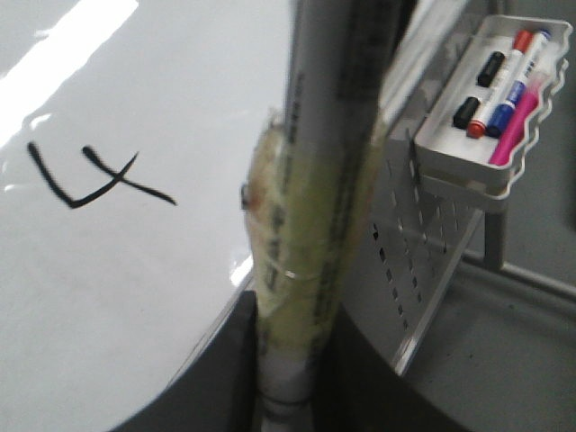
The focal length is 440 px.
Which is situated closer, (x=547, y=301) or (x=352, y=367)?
(x=352, y=367)

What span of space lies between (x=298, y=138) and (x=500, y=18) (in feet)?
1.68

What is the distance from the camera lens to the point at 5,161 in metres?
0.19

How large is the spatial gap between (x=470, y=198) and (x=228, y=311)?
31.6cm

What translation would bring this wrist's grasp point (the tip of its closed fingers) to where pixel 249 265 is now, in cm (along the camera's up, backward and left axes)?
(0.1, -9.3, 1.8)

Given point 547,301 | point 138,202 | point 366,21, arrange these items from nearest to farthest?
point 366,21 → point 138,202 → point 547,301

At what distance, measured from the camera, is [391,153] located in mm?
390

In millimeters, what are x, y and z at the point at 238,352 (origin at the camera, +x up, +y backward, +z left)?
(-28, -82, 9)

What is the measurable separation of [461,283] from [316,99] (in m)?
1.11

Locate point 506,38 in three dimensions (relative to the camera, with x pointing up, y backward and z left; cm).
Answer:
(17.3, -48.5, -23.5)

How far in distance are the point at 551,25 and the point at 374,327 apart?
0.37 metres

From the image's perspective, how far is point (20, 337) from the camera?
0.17m

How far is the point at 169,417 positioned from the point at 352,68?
57 mm

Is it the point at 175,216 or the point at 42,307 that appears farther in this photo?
the point at 175,216

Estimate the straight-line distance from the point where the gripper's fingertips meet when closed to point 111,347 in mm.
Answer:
103

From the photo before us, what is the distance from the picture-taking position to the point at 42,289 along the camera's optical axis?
0.590 ft

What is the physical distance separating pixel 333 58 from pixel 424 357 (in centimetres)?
105.9

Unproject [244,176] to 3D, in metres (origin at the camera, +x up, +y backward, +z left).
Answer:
(0.010, -0.218, 0.022)

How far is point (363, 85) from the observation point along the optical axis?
0.07 metres

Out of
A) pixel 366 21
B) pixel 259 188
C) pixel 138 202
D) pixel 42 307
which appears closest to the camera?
pixel 366 21

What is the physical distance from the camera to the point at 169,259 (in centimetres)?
19.8

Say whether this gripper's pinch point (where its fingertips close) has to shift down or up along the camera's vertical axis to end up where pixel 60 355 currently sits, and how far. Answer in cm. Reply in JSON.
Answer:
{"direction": "down", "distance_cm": 2.9}

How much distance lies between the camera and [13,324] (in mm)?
174

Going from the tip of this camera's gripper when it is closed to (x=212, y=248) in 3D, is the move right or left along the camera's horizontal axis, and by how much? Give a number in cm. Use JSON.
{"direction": "left", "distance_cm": 3.5}

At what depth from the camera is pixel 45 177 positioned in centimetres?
18.9

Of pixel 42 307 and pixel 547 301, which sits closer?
pixel 42 307

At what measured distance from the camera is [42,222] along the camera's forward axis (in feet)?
0.61
